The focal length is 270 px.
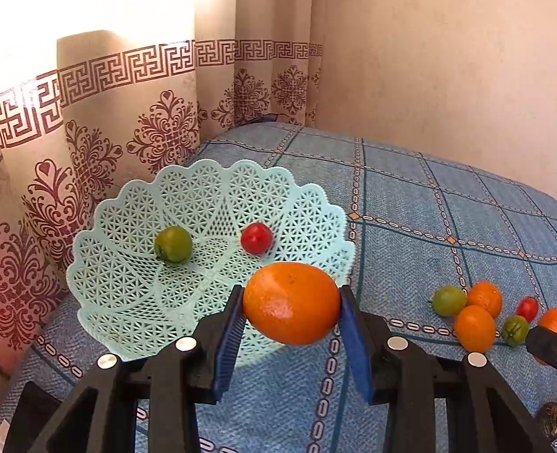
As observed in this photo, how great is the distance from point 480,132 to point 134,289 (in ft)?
4.203

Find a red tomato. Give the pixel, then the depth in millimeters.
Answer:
(256, 238), 238 millimeters

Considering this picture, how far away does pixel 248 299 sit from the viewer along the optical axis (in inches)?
4.29

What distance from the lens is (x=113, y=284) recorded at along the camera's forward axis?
0.186 meters

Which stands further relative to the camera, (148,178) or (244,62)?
(244,62)

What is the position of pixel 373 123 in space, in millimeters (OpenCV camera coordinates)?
(402, -438, 1050)

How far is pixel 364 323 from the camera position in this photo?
0.087m

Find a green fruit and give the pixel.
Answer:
(173,244)

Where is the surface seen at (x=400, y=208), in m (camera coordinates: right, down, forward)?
(0.155, -0.023, 0.321)

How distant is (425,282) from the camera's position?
0.769 ft

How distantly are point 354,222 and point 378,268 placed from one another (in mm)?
68

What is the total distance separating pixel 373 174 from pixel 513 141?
3.432 feet

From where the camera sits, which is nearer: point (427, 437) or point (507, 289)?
point (427, 437)

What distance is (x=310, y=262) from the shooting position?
219 mm

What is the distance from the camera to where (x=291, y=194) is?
26.0 cm

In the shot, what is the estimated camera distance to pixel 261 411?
0.475ft

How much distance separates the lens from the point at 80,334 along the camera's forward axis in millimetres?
163

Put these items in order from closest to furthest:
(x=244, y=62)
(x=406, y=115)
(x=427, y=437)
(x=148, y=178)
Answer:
(x=427, y=437), (x=148, y=178), (x=244, y=62), (x=406, y=115)

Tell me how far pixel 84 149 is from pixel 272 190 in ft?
0.868

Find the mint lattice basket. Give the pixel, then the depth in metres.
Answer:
(125, 270), 0.206 metres
